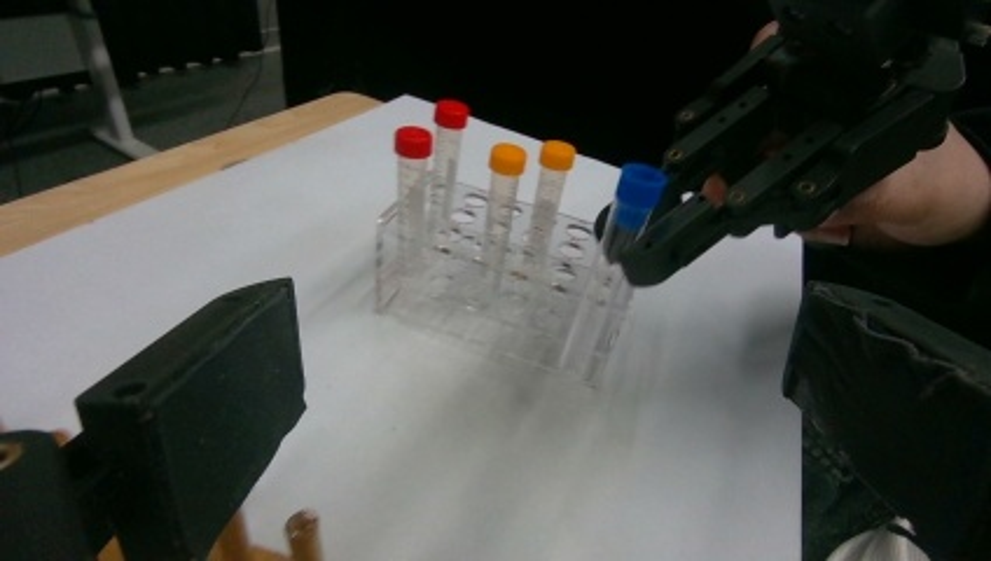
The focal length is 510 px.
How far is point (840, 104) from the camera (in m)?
0.183
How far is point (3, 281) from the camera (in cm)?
31.3
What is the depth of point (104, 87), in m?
1.466
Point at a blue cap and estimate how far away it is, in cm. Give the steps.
Location: (641, 185)
Edges: (629, 230), (647, 165)
Size in the image = √((647 - 629)² + (230 - 165)²) = 67 px
True size ≈ 2.5 cm
Distance from the camera = focal length × true size / size in the image = 510 × 2.5 / 67 = 19.0 cm
